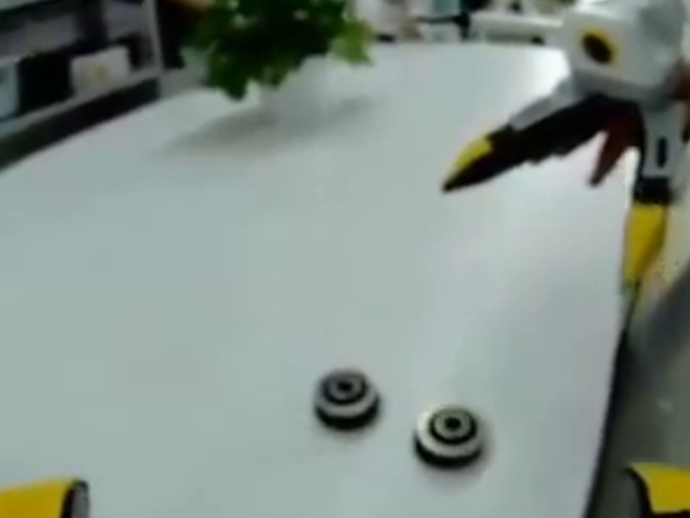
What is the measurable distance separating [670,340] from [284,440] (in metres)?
0.279

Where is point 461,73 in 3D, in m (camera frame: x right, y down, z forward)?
(0.314, -0.500, 1.241)

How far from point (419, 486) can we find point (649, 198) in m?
0.214

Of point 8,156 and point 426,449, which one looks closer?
point 426,449

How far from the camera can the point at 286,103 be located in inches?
34.73

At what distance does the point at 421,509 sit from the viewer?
25.1 cm

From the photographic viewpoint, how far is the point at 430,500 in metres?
0.255

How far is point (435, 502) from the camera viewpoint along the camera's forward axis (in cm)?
25.4

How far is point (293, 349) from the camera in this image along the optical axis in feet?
1.240

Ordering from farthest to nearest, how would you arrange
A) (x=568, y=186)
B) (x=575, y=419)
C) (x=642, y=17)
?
(x=568, y=186) → (x=575, y=419) → (x=642, y=17)

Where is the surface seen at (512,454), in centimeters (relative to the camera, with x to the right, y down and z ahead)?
(10.3, 12.0, 27.5)

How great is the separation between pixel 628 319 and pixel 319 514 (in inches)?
11.43

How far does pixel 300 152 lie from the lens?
76.8 centimetres

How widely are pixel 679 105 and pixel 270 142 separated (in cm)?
67.7

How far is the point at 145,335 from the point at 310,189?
312mm

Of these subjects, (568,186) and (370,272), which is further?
(568,186)

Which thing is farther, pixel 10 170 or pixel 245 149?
pixel 10 170

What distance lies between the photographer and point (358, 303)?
1.378 ft

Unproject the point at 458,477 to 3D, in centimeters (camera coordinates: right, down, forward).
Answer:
(6.7, 12.9, 26.6)

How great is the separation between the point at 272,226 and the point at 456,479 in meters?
0.367

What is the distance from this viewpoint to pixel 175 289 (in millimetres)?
462

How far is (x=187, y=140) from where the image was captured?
2.970 feet

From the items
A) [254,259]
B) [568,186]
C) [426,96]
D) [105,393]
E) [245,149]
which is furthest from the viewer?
[426,96]
